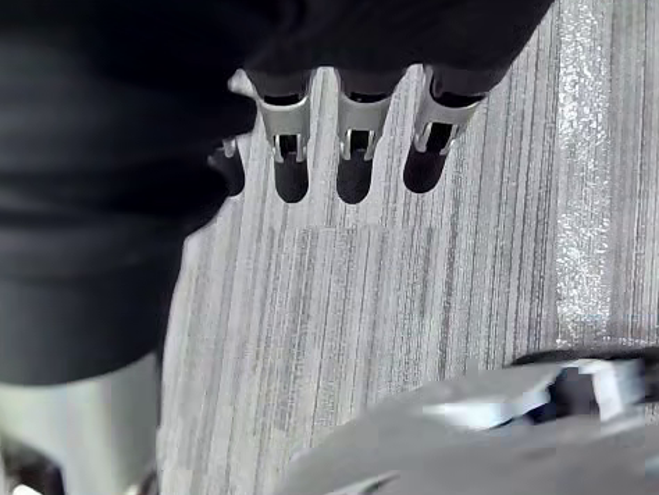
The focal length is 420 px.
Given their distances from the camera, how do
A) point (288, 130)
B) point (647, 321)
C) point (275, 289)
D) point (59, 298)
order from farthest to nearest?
point (275, 289) → point (647, 321) → point (288, 130) → point (59, 298)

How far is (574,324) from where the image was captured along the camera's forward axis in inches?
20.69

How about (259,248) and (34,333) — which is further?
(259,248)

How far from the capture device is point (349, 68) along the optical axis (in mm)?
96

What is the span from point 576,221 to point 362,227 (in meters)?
0.266

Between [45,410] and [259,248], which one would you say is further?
[259,248]

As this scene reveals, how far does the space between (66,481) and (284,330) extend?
620 mm

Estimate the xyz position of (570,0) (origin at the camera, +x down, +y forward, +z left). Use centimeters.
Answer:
(-31.3, 58.4, -30.3)

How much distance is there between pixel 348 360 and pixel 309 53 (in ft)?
1.886

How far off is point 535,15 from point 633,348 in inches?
20.85

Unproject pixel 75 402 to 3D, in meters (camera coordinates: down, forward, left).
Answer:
(0.024, 0.059, 0.038)

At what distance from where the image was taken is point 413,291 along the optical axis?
0.603m

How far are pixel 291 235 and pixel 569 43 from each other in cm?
44.8

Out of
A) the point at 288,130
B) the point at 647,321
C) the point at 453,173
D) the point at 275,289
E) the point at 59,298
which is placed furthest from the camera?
the point at 275,289

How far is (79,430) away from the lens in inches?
2.37

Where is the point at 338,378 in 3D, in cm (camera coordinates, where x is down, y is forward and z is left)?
(19.6, 62.4, -1.3)

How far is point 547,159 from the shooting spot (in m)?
0.567

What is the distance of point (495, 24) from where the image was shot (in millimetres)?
86

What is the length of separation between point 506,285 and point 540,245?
0.062m

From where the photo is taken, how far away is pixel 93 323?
0.056m

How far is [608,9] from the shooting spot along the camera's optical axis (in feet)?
1.854

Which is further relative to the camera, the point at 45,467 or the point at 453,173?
the point at 453,173

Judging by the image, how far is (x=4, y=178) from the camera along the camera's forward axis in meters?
0.044
